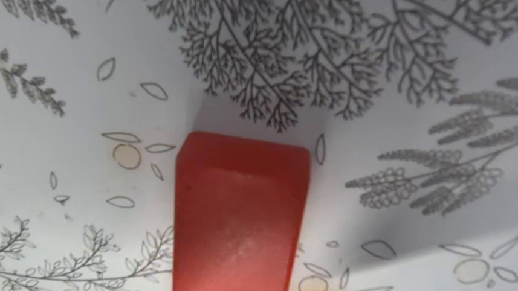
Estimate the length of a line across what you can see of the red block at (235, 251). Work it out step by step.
True size: about 2.8 cm
Endpoints: (174, 242), (292, 261)
Size in pixels = sqrt((292 - 174)^2 + (261 - 242)^2) = 120 px
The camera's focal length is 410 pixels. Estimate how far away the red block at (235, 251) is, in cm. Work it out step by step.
Distance from the camera = focal length * true size / size in pixels = 410 * 2.8 / 120 = 9.6 cm
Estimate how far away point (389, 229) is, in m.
0.11
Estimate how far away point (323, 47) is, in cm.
9.0
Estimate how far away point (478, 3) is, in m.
0.08
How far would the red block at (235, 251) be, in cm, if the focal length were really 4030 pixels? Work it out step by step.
Distance from the camera = focal length * true size / size in pixels = 4030 * 2.8 / 120 = 94.0 cm
